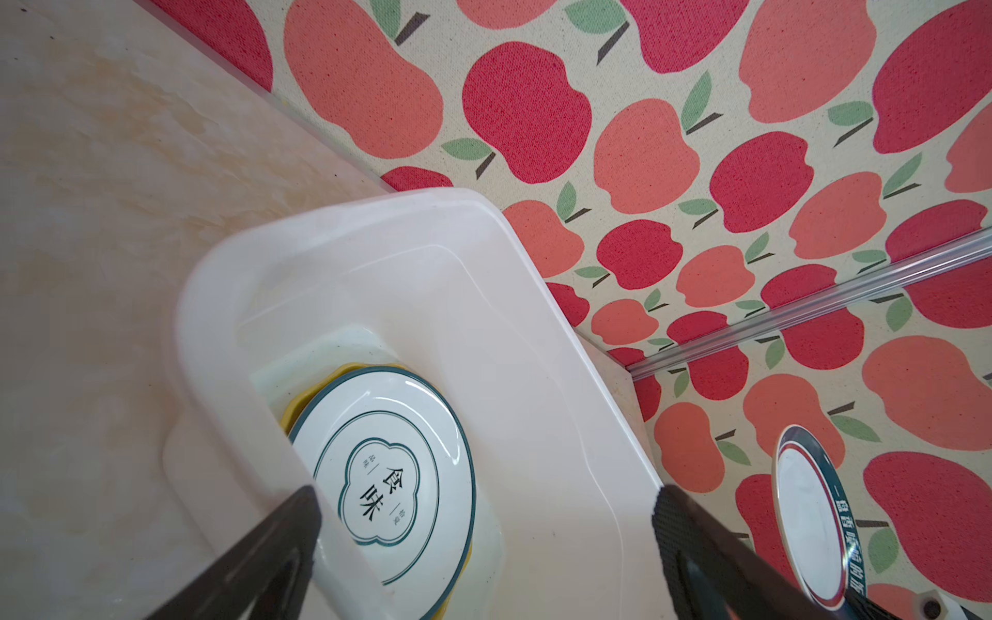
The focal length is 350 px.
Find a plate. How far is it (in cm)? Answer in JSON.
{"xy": [377, 437], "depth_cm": 28.1}
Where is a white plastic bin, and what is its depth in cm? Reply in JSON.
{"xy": [404, 278], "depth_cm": 28.9}
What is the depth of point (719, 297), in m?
0.754
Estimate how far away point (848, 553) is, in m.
0.377
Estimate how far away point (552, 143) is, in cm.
48.2
